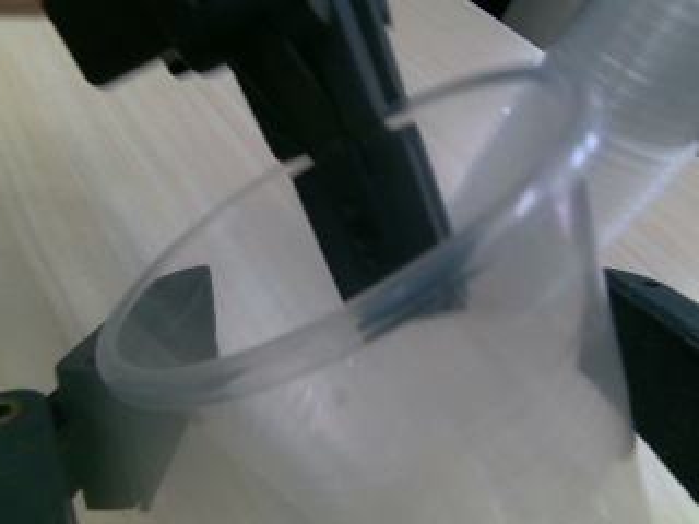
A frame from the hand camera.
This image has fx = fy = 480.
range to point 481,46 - 46.2 cm
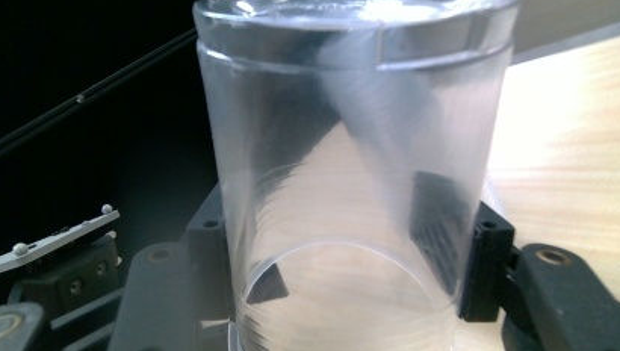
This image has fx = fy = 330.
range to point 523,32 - 134.7 cm
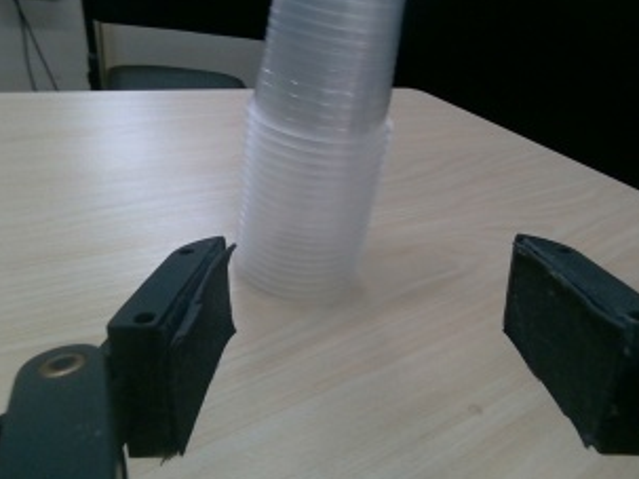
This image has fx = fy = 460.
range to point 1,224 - 25.6 cm
